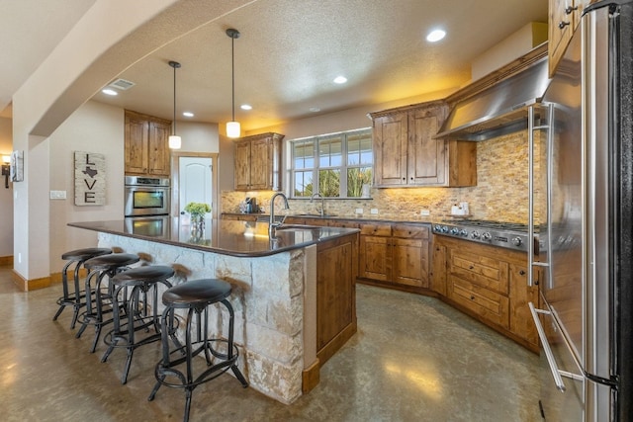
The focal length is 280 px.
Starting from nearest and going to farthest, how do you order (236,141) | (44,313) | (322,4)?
(322,4)
(44,313)
(236,141)

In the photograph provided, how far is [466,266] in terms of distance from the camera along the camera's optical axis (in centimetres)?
296

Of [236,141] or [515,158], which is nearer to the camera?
[515,158]

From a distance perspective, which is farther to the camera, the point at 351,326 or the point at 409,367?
the point at 351,326

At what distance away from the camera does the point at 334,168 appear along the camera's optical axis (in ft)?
17.4

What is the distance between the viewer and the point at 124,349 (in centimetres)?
238

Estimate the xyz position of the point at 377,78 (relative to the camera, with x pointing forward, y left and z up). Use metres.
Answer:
(3.74, -0.82, 1.80)

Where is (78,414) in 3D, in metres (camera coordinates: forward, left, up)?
(1.63, 1.40, -1.20)

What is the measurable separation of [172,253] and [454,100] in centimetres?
372

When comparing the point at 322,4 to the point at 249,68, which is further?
the point at 249,68

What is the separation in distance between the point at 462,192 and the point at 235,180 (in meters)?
4.59

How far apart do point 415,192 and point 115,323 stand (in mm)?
4014

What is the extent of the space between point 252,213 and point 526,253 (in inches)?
188

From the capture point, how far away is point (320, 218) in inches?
182

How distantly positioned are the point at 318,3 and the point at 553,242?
2.40 m

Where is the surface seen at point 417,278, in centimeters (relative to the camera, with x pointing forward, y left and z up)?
(373, -137, -91)

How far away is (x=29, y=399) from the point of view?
1.76 m

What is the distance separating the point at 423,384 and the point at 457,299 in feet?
4.93

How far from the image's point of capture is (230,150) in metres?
6.29

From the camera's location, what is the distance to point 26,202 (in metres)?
3.88

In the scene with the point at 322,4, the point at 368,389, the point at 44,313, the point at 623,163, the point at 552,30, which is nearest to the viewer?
the point at 623,163

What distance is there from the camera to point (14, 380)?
1.94 metres

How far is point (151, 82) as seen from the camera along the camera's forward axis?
12.8 feet
